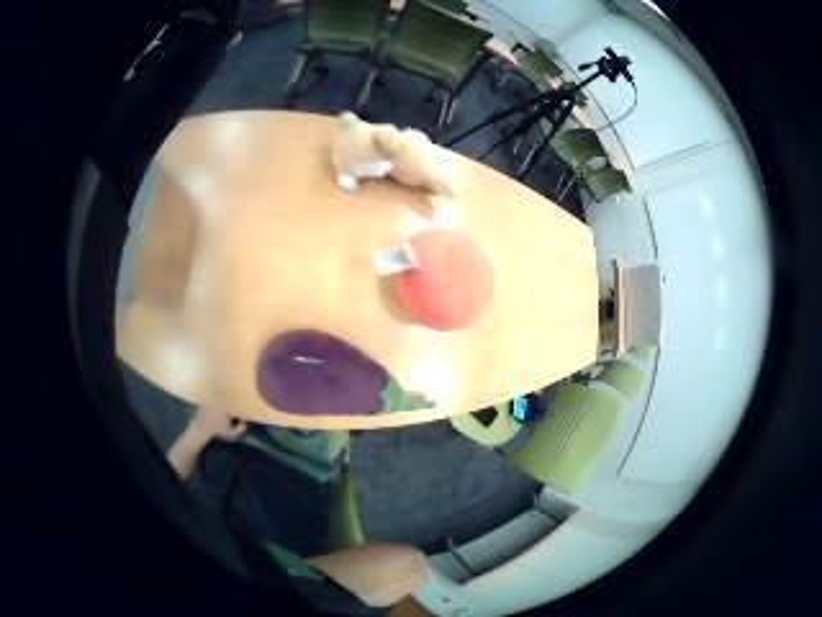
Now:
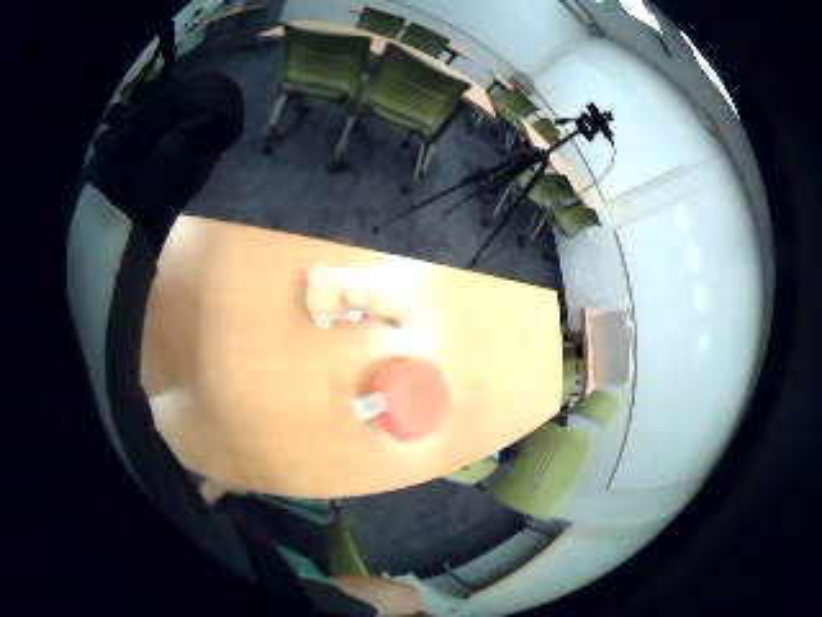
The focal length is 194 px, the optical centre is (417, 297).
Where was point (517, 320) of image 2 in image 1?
[554, 237]
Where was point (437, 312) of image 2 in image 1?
[473, 200]
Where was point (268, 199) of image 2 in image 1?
hidden
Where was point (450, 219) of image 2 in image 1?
hidden
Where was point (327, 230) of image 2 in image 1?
hidden
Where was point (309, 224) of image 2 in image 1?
hidden
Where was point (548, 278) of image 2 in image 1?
hidden
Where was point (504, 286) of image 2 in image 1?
[540, 200]
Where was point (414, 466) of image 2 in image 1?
[443, 383]
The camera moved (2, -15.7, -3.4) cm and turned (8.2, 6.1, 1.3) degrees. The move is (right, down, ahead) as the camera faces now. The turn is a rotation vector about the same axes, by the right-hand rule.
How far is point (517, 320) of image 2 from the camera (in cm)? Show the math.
Match in image 1: (554, 237)
Lens distortion: too large to triangulate
Depth by eye: about 49.3 cm
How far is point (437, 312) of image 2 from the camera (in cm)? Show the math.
Match in image 1: (473, 200)
Lens distortion: too large to triangulate
Depth by eye: about 38.0 cm
